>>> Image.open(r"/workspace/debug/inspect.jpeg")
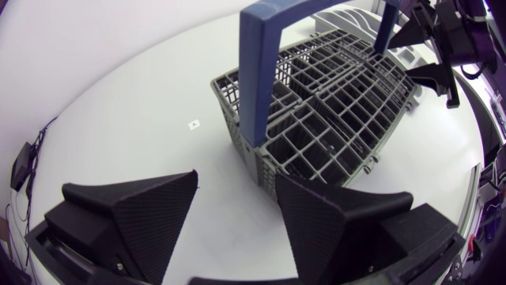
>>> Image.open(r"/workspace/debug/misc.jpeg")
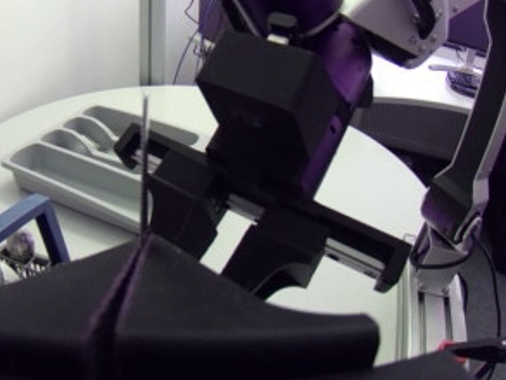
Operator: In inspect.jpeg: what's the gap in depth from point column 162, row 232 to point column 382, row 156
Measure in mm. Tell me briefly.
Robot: I'd say 160 mm.
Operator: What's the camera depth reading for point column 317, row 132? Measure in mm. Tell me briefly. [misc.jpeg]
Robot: Looks like 158 mm.
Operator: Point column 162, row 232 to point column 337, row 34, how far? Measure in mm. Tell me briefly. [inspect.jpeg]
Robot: Close to 276 mm.
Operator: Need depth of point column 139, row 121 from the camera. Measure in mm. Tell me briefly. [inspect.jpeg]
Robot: The depth is 306 mm.
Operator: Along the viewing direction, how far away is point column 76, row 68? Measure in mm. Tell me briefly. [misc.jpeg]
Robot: Point column 76, row 68 sits about 1048 mm away.
